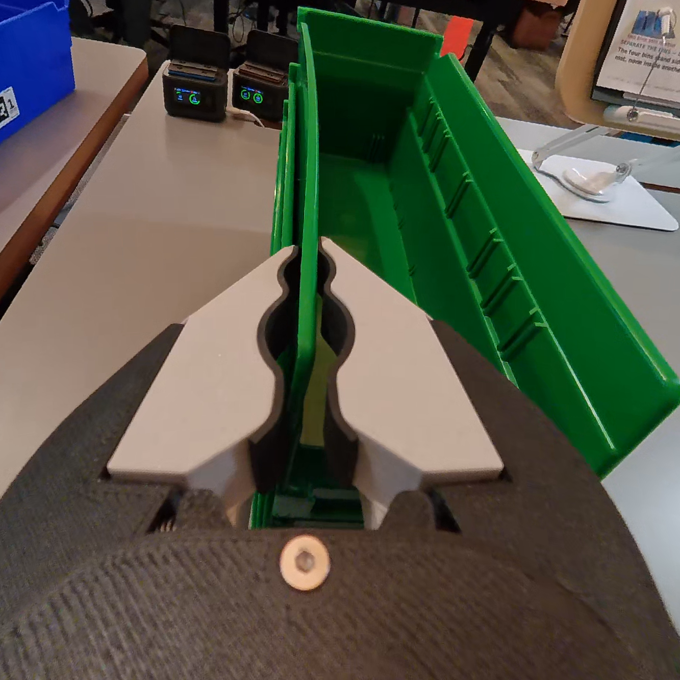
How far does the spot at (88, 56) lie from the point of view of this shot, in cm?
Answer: 51.1
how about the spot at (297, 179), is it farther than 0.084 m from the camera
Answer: yes
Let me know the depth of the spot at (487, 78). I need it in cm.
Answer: 299.4
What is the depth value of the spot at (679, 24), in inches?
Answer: 15.1
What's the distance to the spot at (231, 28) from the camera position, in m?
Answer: 2.267
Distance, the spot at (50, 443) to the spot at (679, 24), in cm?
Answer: 58.8
